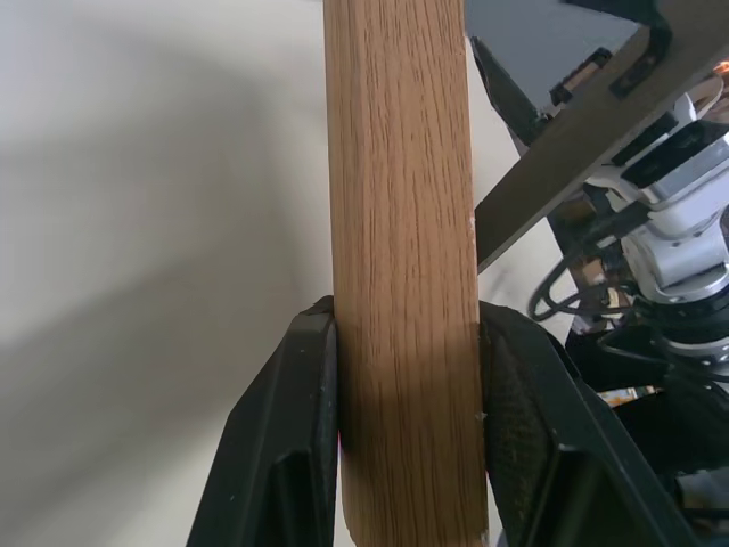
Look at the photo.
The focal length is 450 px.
> please estimate depth for the spot at (416, 473)
Measure in m. Format: JSON
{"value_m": 0.079}
> the spot at (447, 309) further than 0.035 metres from cam
Format: JSON
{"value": true}
> Which is the more faraway one, the spot at (461, 263) or the spot at (48, 335)? Format: JSON
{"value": "spot at (48, 335)"}
> I'm checking: the spot at (345, 190) further than 0.052 metres from the camera? Format: JSON
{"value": true}
> how far away is the spot at (362, 313) from the camera in this shot
Measure in m. Format: JSON
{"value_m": 0.081}
> Give me the range from the camera to the spot at (345, 68). Measure in m. Format: JSON
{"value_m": 0.091}
